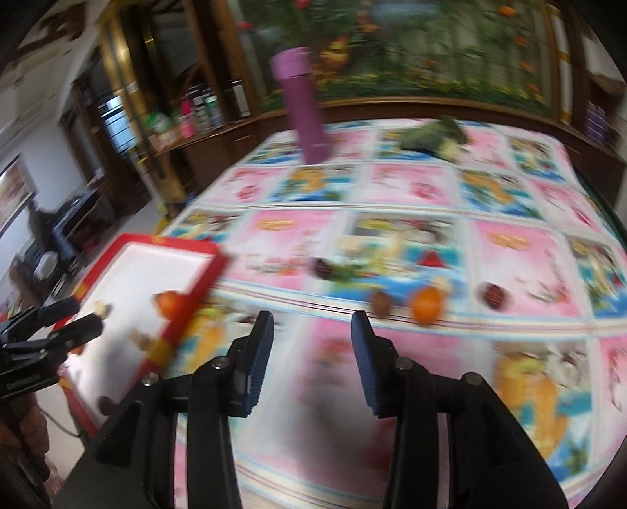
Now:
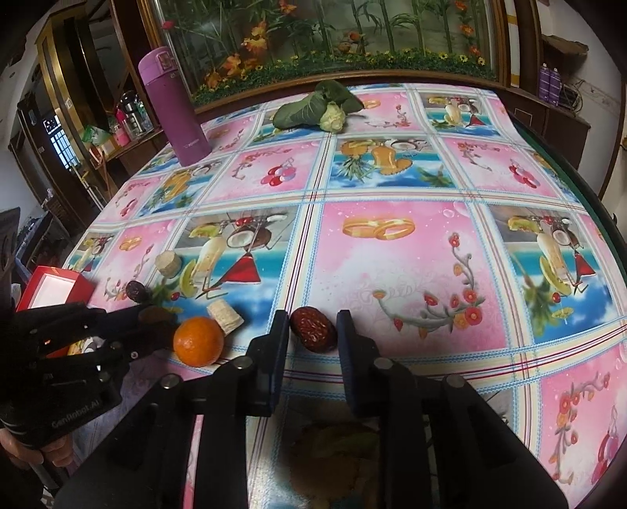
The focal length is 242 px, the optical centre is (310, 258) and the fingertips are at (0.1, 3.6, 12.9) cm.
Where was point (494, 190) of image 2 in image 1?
[566, 224]
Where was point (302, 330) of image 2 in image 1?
[492, 299]
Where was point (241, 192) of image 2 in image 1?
[395, 199]
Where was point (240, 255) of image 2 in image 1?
[425, 248]
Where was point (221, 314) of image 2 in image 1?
[445, 287]
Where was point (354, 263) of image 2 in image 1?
[502, 261]
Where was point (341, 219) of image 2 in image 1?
[485, 232]
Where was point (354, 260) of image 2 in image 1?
[502, 260]
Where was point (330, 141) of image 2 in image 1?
[451, 169]
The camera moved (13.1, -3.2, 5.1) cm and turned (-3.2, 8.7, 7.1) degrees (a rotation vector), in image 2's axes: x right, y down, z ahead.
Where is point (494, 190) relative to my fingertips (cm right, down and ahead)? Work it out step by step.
Match in image 1: (566, 224)
Lens distortion: too large to triangulate
Depth: about 17.8 cm
Right of the camera: about 18.0 cm
Down from the camera: about -6.7 cm
From the fingertips = (right, down, depth) - fingertips = (18.0, -6.7, 17.8) - (0.1, 3.6, 12.9) = (17.9, -10.3, 4.9) cm
Would the fingertips close on that exact spot? no
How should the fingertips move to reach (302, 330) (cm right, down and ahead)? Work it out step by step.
Match in image 1: (492, 299)
Lens distortion: too large to triangulate
Depth: about 11.8 cm
Right of the camera = (x - centre x) * depth / focal length = (302 - 310) * 11.8 / 242 = -0.4 cm
Down from the camera = (y - centre y) * depth / focal length = (330 - 258) * 11.8 / 242 = 3.5 cm
From the fingertips = (right, down, depth) - fingertips = (-0.4, 3.5, 11.8) - (0.1, 3.6, 12.9) = (-0.5, -0.1, -1.1) cm
Would the fingertips close on that exact spot? yes
